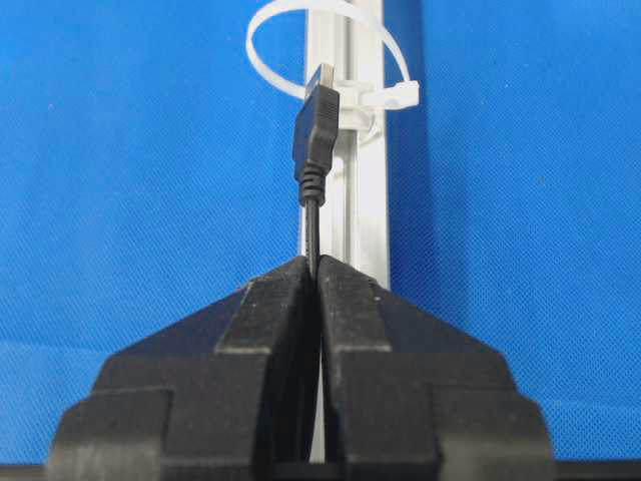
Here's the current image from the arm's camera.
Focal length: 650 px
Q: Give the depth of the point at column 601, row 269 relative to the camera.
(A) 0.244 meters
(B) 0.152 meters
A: (A)
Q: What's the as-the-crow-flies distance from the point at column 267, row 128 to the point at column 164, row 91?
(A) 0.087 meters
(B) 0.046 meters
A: (B)
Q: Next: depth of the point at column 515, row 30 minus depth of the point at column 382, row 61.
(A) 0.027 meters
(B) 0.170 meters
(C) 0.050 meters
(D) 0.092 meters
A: (C)
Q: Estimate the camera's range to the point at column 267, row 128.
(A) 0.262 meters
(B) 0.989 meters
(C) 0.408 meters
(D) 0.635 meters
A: (A)
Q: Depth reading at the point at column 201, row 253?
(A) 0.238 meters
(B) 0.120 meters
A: (A)
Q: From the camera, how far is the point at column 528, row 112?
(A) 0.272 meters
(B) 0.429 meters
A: (A)
